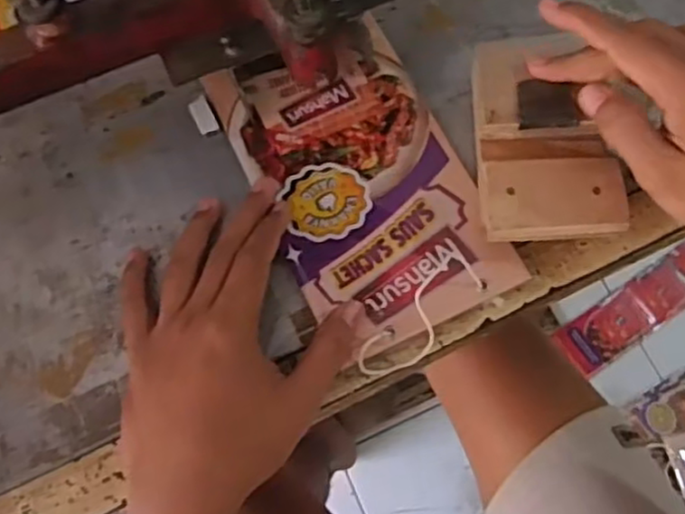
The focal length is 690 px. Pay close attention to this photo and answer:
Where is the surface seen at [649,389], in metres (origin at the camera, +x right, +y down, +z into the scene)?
(0.580, 0.251, 1.245)

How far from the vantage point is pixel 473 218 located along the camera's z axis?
418 mm

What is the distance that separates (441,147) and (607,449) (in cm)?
29.4

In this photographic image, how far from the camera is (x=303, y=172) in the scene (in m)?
0.44

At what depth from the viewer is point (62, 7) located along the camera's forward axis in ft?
1.25

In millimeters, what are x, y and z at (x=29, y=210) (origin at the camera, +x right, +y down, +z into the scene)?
(-194, -29, 453)

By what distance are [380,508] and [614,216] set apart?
3.204ft

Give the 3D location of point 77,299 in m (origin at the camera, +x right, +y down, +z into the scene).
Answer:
(-0.156, 0.026, 0.427)

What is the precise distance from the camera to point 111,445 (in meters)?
0.40

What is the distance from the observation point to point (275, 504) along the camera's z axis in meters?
0.68

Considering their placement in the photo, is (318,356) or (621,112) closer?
(621,112)

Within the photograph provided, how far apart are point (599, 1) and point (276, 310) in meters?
0.31

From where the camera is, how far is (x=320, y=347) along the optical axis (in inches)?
14.83

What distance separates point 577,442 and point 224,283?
338 millimetres

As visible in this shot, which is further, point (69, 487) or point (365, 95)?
point (365, 95)

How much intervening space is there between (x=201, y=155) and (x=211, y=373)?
16.2cm

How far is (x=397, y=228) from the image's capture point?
0.42 m

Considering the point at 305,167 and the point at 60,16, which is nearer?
the point at 60,16

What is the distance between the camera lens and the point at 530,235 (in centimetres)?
37.7

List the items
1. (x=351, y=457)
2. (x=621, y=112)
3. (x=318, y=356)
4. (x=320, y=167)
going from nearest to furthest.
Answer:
(x=621, y=112) < (x=318, y=356) < (x=320, y=167) < (x=351, y=457)

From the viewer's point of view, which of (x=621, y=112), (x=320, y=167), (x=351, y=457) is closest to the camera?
(x=621, y=112)

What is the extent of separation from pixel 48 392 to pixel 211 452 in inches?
4.68

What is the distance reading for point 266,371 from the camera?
0.37m
